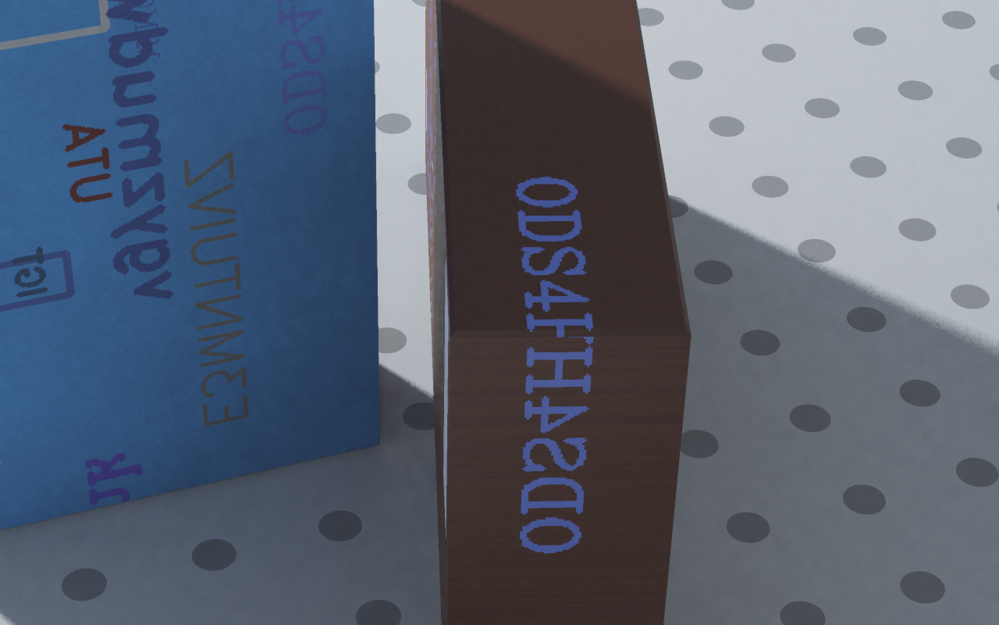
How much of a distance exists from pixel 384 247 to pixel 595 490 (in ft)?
0.527

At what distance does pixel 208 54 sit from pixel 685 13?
8.73 inches

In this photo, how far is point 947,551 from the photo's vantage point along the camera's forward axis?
45.9 centimetres

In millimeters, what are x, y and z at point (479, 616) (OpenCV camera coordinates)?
(-3, 50, 396)

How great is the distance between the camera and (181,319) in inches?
17.34

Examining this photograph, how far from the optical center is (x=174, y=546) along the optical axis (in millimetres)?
456

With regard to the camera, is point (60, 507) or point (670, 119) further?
point (670, 119)

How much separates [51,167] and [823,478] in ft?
0.542

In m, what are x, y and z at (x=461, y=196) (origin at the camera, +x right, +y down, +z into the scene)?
(-0.006, -0.019, 0.383)

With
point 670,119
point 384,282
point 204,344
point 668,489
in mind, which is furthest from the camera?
point 670,119

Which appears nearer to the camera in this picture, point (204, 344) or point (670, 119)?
point (204, 344)

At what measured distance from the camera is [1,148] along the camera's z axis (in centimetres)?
40.4

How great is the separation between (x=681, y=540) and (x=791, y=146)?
13.4 centimetres

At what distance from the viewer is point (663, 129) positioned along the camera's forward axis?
565 mm

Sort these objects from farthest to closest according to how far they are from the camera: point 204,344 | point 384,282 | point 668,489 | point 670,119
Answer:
point 670,119 > point 384,282 > point 204,344 > point 668,489

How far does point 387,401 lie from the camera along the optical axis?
489 millimetres

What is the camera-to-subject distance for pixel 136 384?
0.446 meters

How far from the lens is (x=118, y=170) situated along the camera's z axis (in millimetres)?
415

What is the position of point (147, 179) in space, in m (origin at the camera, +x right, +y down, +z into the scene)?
(-0.061, -0.023, 0.418)

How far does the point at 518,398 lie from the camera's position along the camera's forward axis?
0.365 metres

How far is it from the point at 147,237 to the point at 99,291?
0.045ft

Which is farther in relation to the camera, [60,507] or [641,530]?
[60,507]

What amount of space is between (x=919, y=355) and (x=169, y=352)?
161mm
